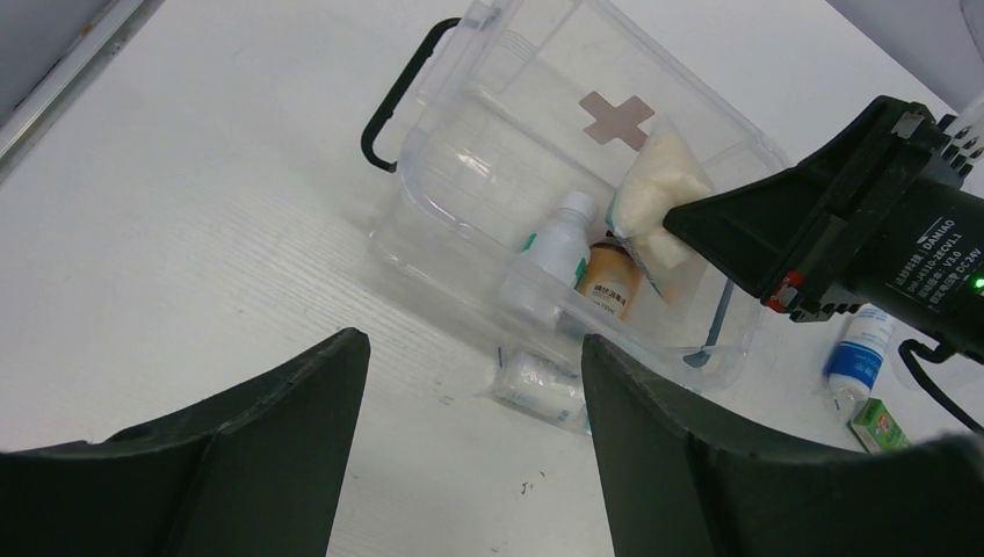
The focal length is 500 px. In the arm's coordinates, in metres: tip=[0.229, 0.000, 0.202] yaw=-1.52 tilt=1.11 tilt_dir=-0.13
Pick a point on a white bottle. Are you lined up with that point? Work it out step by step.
White bottle: pixel (852, 366)
Going straight down, the gripper lands at: (383, 364)
Gap right in the image ≈ 0.404 m
Gap up in the image ≈ 0.006 m
Image right, in the arm's axes = (cos(yaw), sin(yaw)) = (cos(-1.52), sin(-1.52)) = (0.051, -0.999)
Image up, in the arm's axes = (-sin(yaw), cos(yaw)) = (0.999, 0.051)
Move = gap right × image right + gap up × image up = 0.404 × (0.051, -0.999) + 0.006 × (0.999, 0.051) = (0.027, -0.403) m
New position = tip + move = (0.229, 0.000) + (0.027, -0.403) = (0.256, -0.403) m
Distance to move = √(0.027² + (-0.403)²) = 0.404 m
Lined up (within 0.02 m)? 0.404 ≥ 0.02, so no
